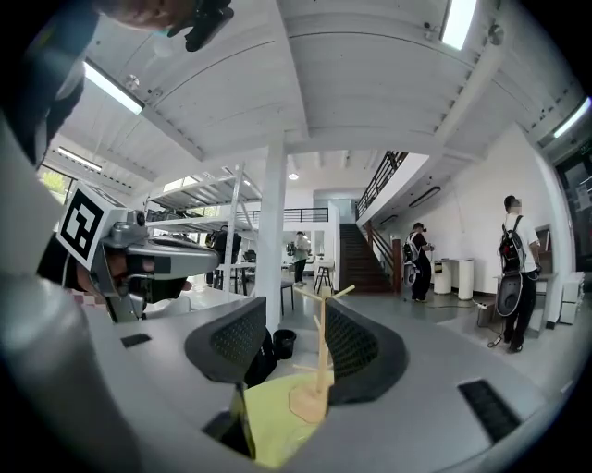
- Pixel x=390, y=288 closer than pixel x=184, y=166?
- no
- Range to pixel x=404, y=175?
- approx. 232 cm
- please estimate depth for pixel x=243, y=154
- approx. 190 cm
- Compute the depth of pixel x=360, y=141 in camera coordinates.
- approx. 159 cm
